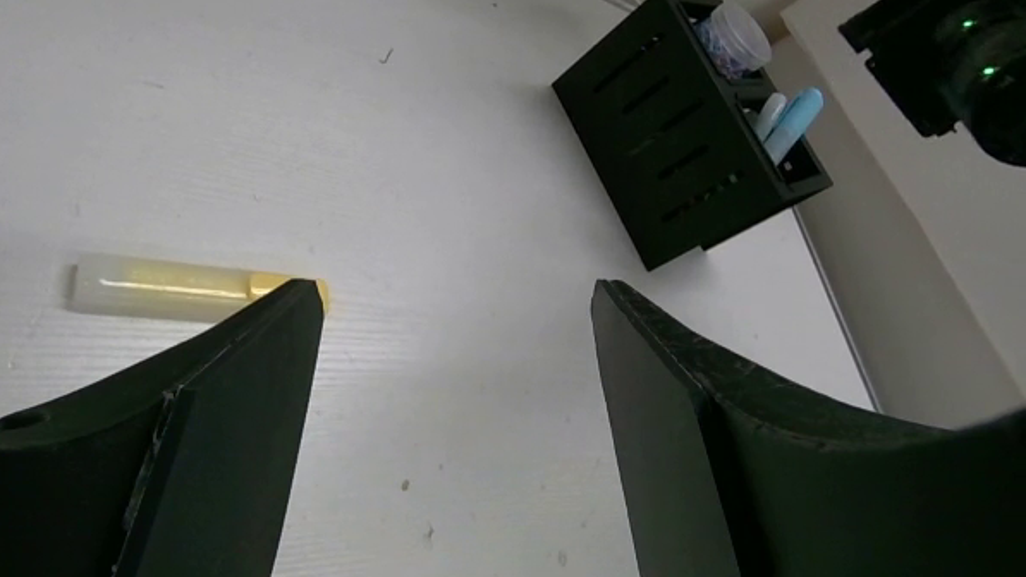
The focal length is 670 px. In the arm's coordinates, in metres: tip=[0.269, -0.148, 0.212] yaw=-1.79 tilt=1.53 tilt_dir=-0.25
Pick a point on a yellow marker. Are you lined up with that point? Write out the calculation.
Yellow marker: pixel (116, 285)
Spot straight below the gripper: (190, 489)
Error right in the image: about -0.054 m
Error up in the image: about 0.079 m
Image right, in the arm's axes = (cos(yaw), sin(yaw)) = (cos(-1.79), sin(-1.79)) = (-0.217, -0.976)
Image up, in the arm's axes = (-sin(yaw), cos(yaw)) = (0.976, -0.217)
Move = error right * image right + error up * image up = -0.054 * (-0.217, -0.976) + 0.079 * (0.976, -0.217) = (0.089, 0.036) m
Target = tip + move = (0.269, -0.148) + (0.089, 0.036) = (0.358, -0.112) m
Distance to move = sqrt(0.089^2 + 0.036^2) = 0.096 m
Lined up (within 0.02 m)? 0.096 >= 0.02, so no
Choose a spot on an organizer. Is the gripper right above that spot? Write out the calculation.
Organizer: pixel (688, 174)
Spot straight below the gripper: (190, 489)
Error right in the image: about 0.288 m
Error up in the image: about 0.255 m
Image right, in the arm's axes = (cos(yaw), sin(yaw)) = (cos(-1.79), sin(-1.79)) = (-0.217, -0.976)
Image up, in the arm's axes = (-sin(yaw), cos(yaw)) = (0.976, -0.217)
Move = error right * image right + error up * image up = 0.288 * (-0.217, -0.976) + 0.255 * (0.976, -0.217) = (0.186, -0.336) m
Target = tip + move = (0.269, -0.148) + (0.186, -0.336) = (0.455, -0.484) m
Distance to move = sqrt(0.186^2 + (-0.336)^2) = 0.384 m
Lined up (within 0.02 m)? 0.384 >= 0.02, so no
